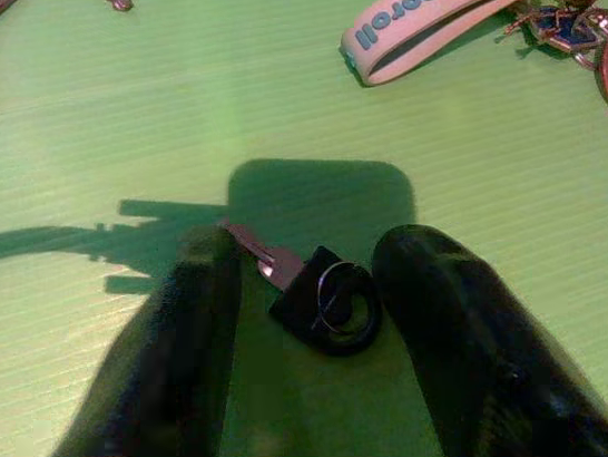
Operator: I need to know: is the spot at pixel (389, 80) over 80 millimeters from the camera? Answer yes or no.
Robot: Yes
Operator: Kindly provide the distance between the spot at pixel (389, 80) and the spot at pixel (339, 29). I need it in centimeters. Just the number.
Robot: 2.2
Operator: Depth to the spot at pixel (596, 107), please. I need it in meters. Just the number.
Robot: 0.133
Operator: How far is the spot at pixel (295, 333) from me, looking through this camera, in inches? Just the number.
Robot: 3.9
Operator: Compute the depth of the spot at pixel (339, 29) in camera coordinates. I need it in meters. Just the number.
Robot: 0.129
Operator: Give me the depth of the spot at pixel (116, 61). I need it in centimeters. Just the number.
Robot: 11.7
